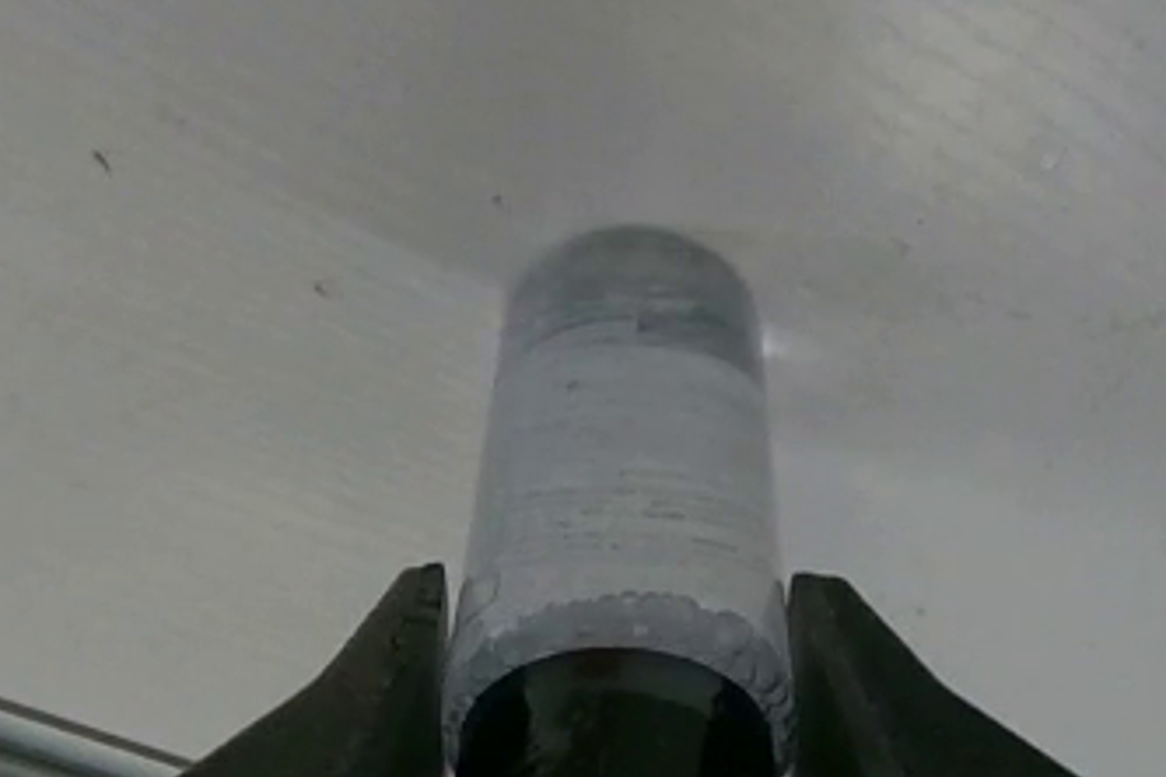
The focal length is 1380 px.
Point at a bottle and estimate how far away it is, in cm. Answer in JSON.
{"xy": [614, 684], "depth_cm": 11.9}
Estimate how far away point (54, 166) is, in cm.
17.4
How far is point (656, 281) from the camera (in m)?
0.17
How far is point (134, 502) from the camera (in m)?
0.21
